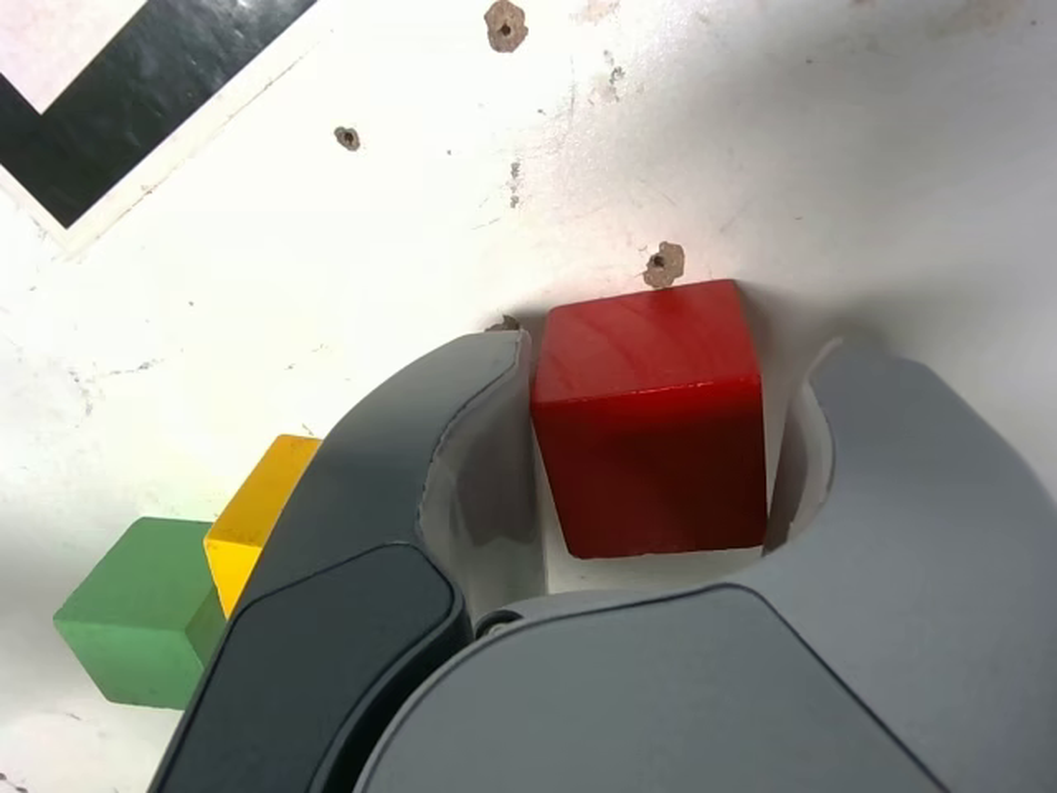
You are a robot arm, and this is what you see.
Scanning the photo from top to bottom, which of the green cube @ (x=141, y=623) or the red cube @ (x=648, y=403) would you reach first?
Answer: the red cube
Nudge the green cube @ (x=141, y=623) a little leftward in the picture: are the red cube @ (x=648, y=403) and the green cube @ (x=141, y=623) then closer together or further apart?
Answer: further apart
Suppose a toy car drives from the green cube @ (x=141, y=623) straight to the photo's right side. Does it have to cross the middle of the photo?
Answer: yes
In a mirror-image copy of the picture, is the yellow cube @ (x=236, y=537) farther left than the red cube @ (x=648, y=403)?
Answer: no
